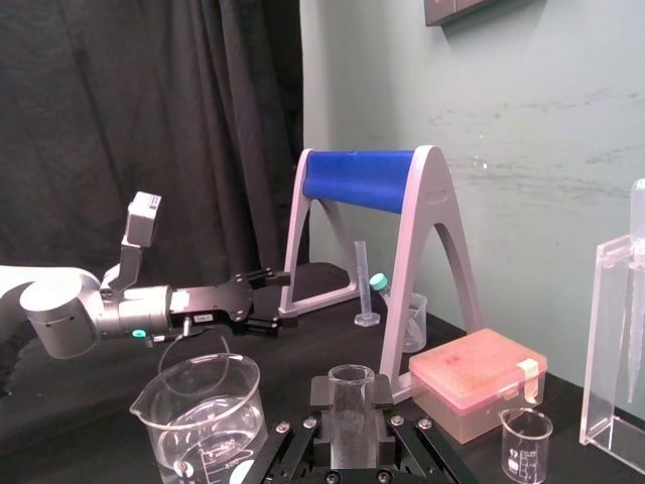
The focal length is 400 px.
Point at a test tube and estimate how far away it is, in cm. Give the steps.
Position in the image: (366, 318)
Edge pixels: (366, 252), (367, 326)
Apparent span = √((367 − 366)² + (326 − 252)²) = 74 px
Physical span ≈ 11.7 cm
Distance = focal length × physical span ÷ apparent span = 400 × 11.7 ÷ 74 = 63.2 cm
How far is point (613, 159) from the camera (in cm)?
58.8
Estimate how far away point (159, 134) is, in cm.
118.3
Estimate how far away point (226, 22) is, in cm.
92.5
